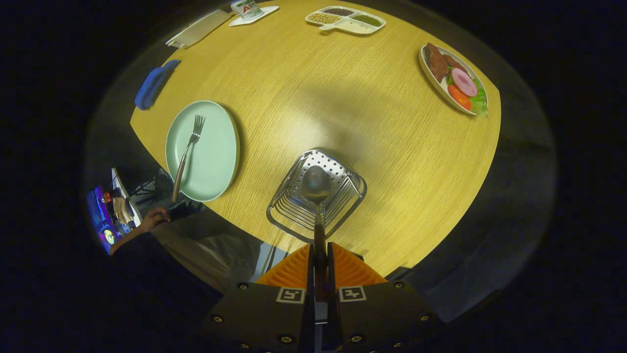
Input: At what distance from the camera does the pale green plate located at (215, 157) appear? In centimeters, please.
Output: about 25.0 centimeters
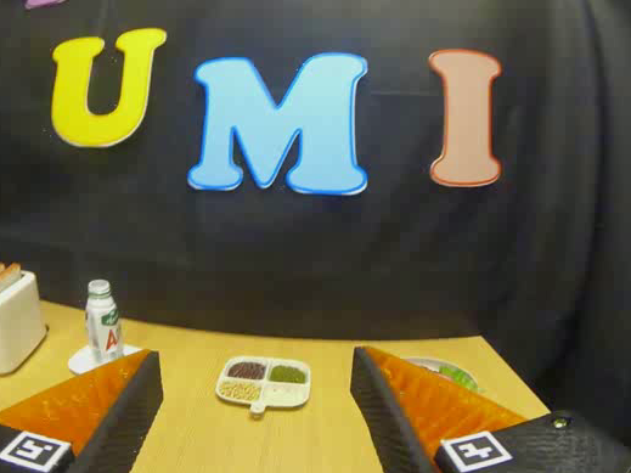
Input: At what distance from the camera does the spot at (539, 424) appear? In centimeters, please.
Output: about 7.7 centimeters
